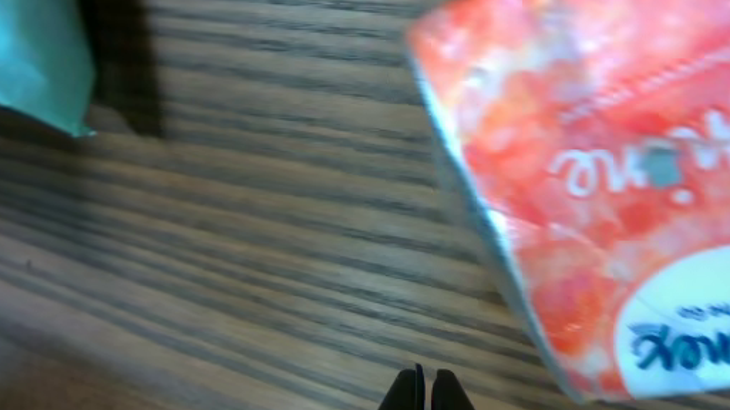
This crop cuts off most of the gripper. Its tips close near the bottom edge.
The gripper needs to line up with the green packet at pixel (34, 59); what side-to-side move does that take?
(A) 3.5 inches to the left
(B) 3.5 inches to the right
(A) 3.5 inches to the left

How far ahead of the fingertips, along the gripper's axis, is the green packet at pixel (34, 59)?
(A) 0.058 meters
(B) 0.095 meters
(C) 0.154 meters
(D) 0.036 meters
(D) 0.036 meters

